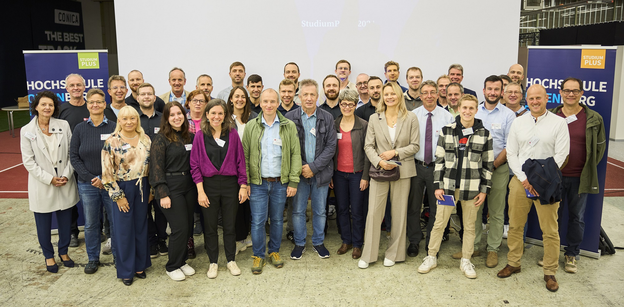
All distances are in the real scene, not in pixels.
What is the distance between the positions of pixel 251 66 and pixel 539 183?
4.06 m

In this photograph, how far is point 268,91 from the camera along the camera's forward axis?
375 cm

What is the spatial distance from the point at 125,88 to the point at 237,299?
8.73 feet

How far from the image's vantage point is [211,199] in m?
3.64

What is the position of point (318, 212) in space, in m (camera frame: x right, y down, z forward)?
(0.06, 0.60, 4.16)

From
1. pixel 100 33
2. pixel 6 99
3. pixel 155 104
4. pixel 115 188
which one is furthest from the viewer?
pixel 100 33

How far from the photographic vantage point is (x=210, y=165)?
3.54m

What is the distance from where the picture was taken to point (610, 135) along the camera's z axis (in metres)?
10.3

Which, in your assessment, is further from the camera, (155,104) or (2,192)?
(2,192)

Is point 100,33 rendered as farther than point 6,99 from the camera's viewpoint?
Yes

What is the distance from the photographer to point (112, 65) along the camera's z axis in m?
16.8

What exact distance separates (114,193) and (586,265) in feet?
14.2

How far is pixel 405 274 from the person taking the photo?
3.76 metres

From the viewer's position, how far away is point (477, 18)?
5.76m

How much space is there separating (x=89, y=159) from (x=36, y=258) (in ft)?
4.64

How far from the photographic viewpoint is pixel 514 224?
369 cm

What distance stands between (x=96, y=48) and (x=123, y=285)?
17.8m

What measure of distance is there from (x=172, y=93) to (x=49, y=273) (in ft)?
7.86

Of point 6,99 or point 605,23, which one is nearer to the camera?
point 605,23

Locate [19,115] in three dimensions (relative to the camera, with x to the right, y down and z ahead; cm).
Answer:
(-1132, -147, 1589)

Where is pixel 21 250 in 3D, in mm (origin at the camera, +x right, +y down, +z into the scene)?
(-3092, 1027, 4371)

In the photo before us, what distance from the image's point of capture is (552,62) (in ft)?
14.3

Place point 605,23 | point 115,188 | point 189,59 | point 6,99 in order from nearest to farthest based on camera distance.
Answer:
point 115,188 < point 189,59 < point 605,23 < point 6,99
